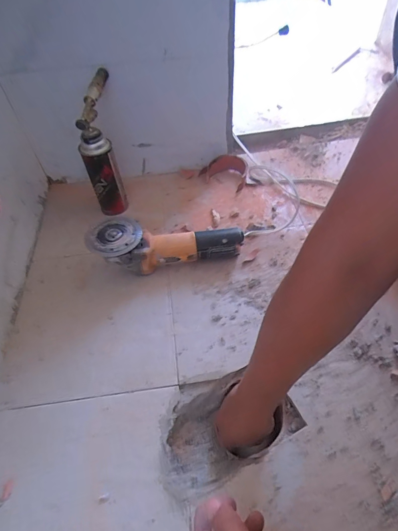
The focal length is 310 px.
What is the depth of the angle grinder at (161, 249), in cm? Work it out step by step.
Opposite edges: (85, 240), (238, 254)
Actual size: about 29.3 cm
Size in pixels = sqrt((238 - 85)^2 + (254 - 240)^2) = 154 px
Distance from the camera = focal length * actual size / size in pixels = 310 * 29.3 / 154 = 59.0 cm
